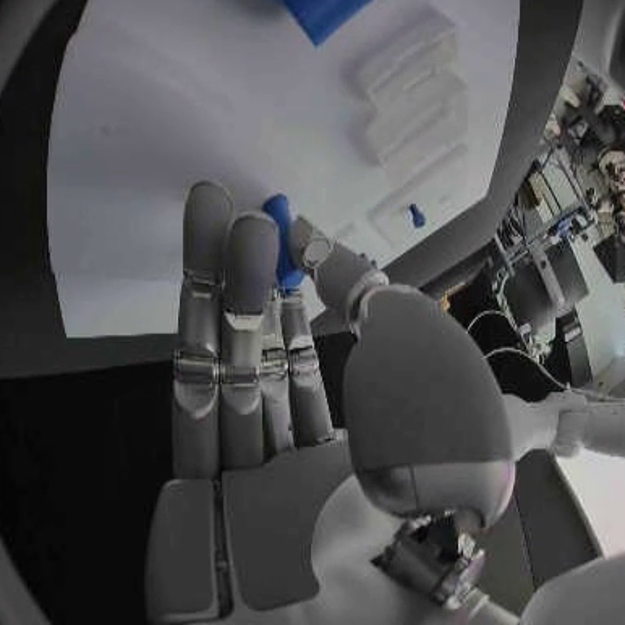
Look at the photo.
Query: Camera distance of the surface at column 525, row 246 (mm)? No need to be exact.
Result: 862 mm.
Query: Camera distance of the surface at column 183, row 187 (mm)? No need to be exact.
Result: 100 mm.
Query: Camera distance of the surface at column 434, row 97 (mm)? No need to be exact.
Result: 101 mm.
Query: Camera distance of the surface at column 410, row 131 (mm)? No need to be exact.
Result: 122 mm.
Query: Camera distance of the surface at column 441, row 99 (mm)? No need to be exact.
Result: 102 mm.
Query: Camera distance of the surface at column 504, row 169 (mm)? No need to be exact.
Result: 205 mm.
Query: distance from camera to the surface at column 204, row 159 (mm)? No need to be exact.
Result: 94 mm.
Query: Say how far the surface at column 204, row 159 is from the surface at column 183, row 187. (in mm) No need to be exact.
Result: 18 mm.
